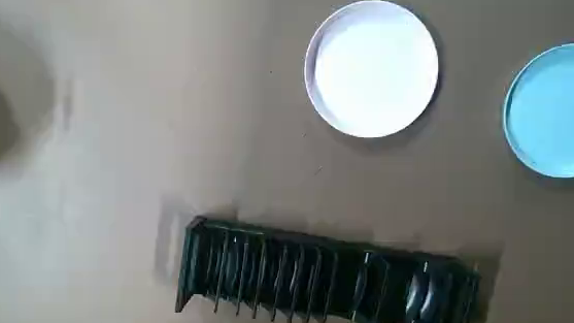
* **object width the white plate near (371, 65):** 18.8 cm
